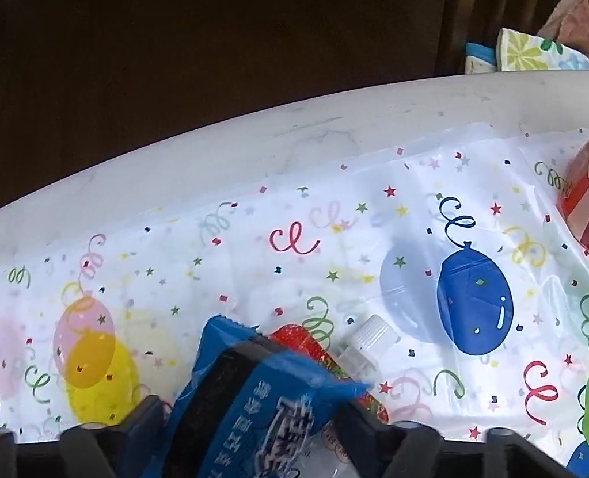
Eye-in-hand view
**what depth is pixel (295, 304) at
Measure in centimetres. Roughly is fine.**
20

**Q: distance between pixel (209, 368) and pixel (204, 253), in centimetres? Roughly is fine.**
10

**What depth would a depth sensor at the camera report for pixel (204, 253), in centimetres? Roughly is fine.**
22

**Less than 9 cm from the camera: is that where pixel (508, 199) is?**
no

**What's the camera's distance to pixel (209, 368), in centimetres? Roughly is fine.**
13

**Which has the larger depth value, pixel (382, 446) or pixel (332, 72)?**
pixel (332, 72)

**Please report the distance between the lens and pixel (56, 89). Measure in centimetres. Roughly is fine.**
127

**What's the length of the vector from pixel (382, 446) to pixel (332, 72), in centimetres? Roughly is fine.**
120

